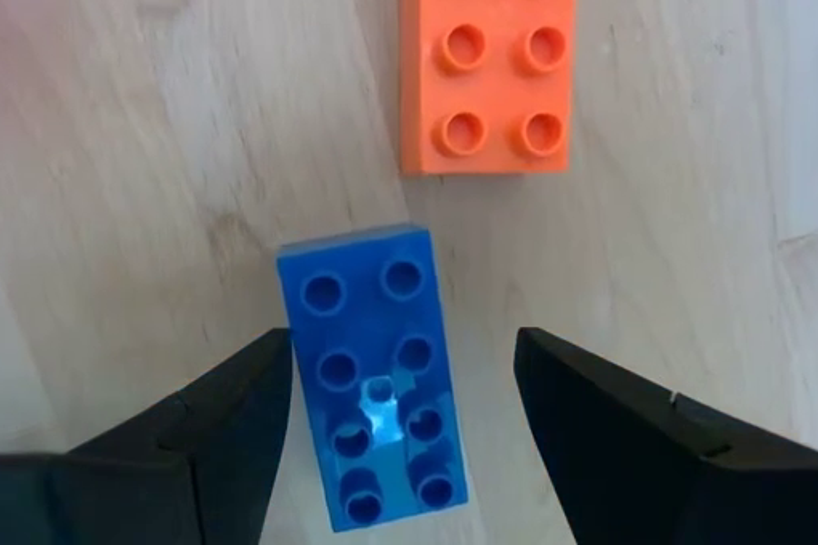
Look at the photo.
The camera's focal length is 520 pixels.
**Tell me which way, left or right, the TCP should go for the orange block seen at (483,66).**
right

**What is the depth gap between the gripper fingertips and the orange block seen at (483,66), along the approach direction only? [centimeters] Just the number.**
0.8

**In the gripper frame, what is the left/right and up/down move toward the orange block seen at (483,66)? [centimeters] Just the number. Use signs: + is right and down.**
[1.4, -5.5]

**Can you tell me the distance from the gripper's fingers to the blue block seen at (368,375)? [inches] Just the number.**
0.4

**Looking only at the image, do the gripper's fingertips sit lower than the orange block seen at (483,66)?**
yes

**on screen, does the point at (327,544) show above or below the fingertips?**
below

